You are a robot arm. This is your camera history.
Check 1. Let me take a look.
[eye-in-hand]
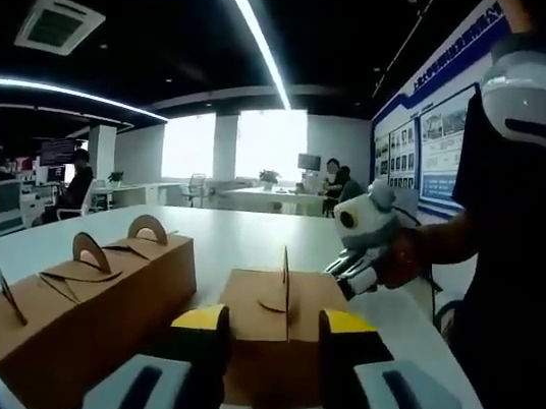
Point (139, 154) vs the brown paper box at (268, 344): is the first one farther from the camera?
Yes.

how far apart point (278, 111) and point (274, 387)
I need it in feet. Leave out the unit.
17.1

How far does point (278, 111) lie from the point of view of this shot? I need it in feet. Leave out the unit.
15.6

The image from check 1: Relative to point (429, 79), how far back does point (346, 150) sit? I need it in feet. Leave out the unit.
9.6

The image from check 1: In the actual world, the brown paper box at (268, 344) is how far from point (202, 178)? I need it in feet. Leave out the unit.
15.9

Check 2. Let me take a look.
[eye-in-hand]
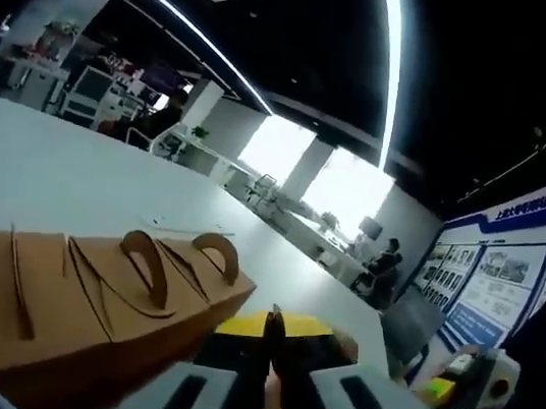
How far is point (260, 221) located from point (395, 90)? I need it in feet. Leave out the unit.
6.9

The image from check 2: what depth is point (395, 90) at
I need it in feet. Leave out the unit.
6.0

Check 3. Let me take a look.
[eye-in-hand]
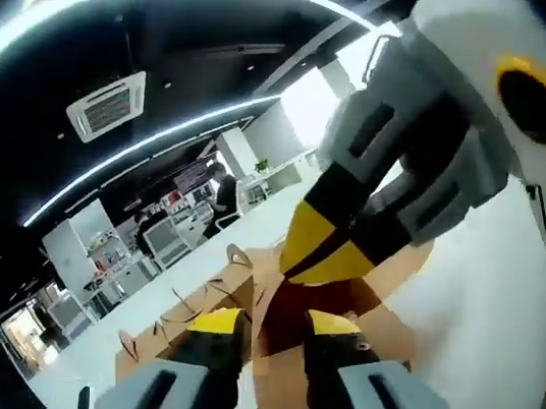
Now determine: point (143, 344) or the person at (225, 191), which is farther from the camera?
person at (225, 191)

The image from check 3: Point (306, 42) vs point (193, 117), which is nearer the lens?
point (306, 42)

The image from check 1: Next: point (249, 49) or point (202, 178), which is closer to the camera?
point (249, 49)

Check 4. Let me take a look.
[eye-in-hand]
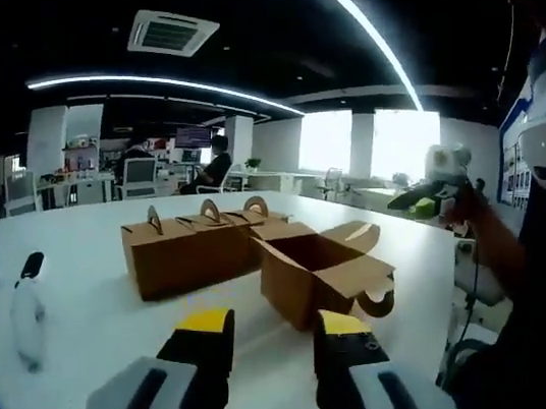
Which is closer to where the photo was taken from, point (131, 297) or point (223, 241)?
point (131, 297)

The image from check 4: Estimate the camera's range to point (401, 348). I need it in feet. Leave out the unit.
0.6

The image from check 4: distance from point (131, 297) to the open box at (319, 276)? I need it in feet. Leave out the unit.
0.8

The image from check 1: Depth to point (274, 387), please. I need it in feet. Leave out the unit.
0.3

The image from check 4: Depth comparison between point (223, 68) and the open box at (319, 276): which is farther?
point (223, 68)

